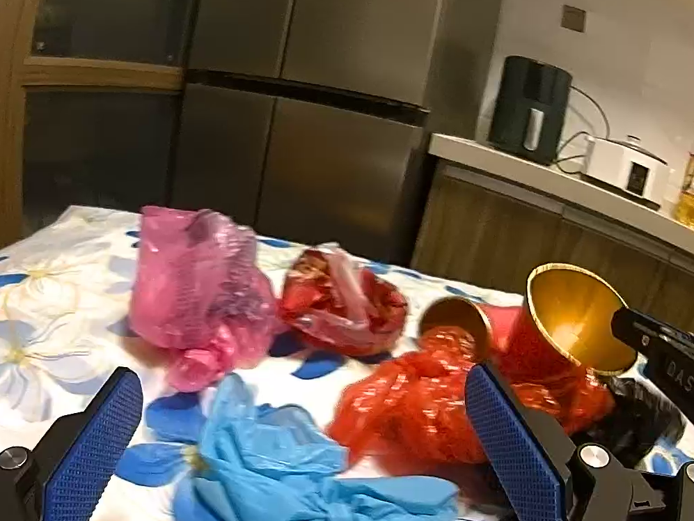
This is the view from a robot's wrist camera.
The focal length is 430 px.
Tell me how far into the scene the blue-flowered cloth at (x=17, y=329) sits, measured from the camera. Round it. 9 inches
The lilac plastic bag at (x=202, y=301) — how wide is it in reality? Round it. 4 inches
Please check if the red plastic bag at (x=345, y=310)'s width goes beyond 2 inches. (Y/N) Y
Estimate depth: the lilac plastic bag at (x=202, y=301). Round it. 9 inches
